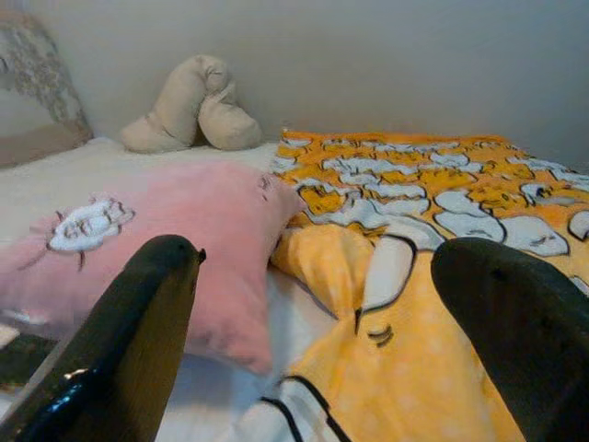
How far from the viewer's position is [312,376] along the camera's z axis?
31.7 centimetres

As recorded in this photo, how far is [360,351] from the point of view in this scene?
316mm

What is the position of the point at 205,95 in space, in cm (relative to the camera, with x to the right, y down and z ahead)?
(-28.9, -41.7, 125.8)

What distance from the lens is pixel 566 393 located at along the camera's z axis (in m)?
0.063

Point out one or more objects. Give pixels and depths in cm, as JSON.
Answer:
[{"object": "pillow", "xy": [225, 249], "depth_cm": 33.7}, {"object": "blanket", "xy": [396, 369], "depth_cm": 28.2}]

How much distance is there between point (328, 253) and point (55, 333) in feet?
0.932

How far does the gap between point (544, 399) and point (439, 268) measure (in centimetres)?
4.0

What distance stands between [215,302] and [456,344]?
7.16 inches

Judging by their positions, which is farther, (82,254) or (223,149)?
(223,149)

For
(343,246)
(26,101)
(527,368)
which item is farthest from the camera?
(26,101)

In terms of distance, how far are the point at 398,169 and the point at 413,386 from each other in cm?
74.7

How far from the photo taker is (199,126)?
1312mm

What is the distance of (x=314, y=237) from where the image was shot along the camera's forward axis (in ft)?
1.630

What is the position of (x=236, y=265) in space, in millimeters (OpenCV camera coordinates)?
(-49, 40, 331)

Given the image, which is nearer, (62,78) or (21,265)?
(21,265)

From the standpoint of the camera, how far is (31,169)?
1.084m

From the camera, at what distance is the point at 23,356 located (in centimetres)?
37.7

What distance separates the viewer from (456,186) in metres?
0.817
